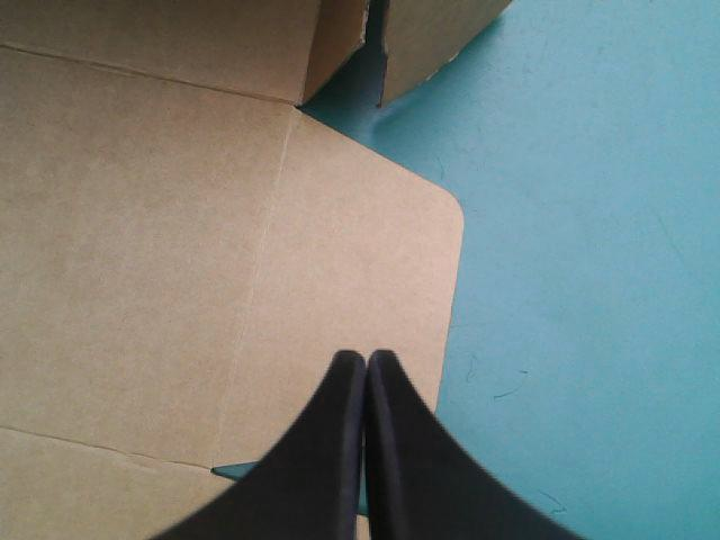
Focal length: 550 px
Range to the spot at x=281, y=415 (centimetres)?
26.4 centimetres.
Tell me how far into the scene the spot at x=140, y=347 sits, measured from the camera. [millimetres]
265 millimetres.
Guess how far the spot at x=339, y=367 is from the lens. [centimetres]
10.8 centimetres.
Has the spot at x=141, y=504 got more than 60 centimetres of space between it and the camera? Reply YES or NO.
NO.
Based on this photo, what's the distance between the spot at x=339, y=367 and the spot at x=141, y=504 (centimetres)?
19.7 centimetres.
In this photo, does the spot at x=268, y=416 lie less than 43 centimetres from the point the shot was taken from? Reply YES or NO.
YES.
